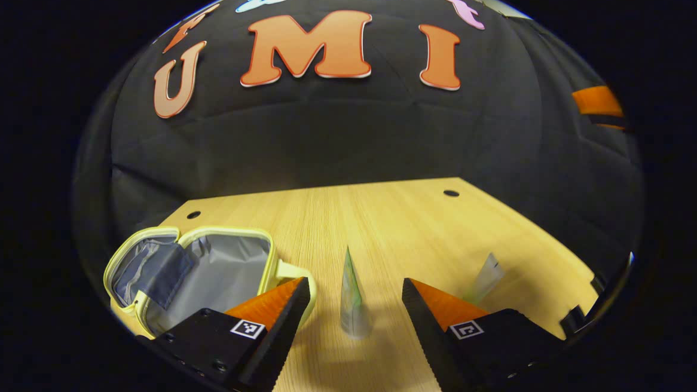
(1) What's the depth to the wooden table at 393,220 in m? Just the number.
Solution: 0.451
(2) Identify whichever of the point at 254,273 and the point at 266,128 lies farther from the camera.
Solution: point at 266,128
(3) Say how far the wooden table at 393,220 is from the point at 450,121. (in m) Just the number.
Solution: 0.460
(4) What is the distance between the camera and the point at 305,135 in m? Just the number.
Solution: 0.537
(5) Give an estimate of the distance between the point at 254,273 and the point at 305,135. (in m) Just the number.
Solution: 0.440
